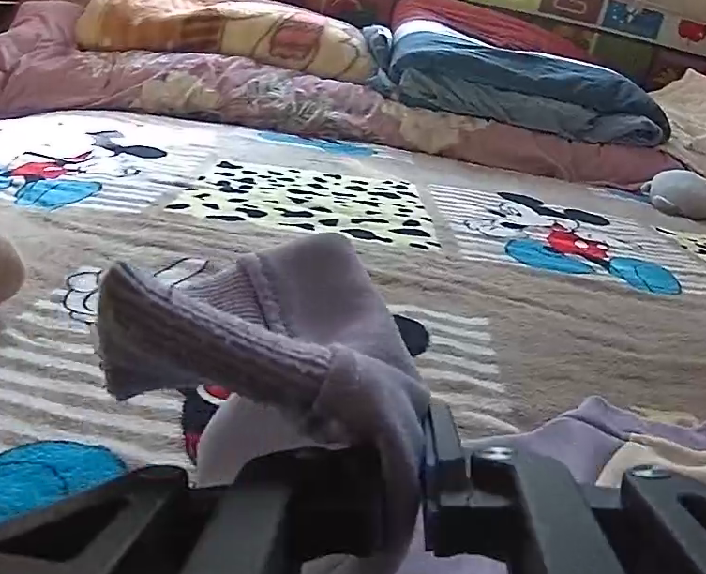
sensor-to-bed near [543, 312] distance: 508 millimeters.
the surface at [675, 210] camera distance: 1020 millimeters.
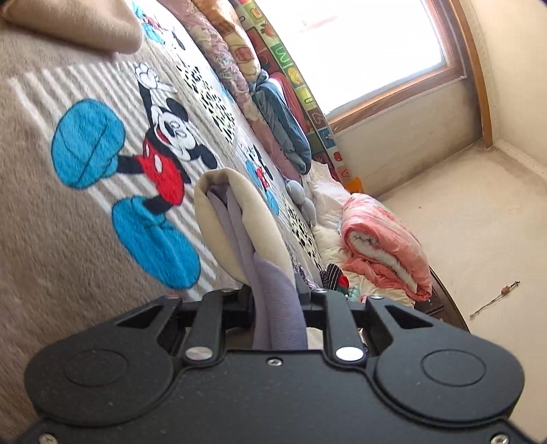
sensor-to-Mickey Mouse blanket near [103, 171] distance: 186 millimeters.
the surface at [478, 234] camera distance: 1333 millimeters.
